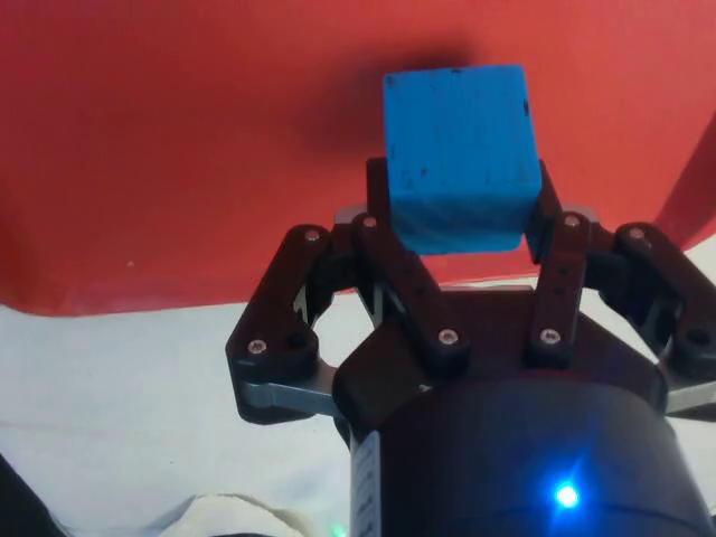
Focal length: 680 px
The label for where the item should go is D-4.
Query: The red tray at column 169, row 134 is how far from the camera?
Result: 284 mm from the camera.
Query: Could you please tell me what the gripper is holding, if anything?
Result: A blue cube
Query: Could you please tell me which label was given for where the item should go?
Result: The label given is D-4.
Query: How far is the blue block at column 459, row 151 from me, looking through this camera?
Result: 212 mm, roughly.
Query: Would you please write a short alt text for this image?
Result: A black robot gripper grasping a blue block above a red object on a white surface.
Query: I want to know how far the point at column 225, row 244 is from the camera.
Result: The point at column 225, row 244 sits about 346 mm away.
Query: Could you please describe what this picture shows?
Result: A black robotic gripper holds a blue cube over a large red container-like object, with a white surface below and a bright blue light on the gripper's body.
Query: Tell me the distance from the viewpoint to the point at column 284, row 471.
Result: Roughly 619 mm from the viewpoint.
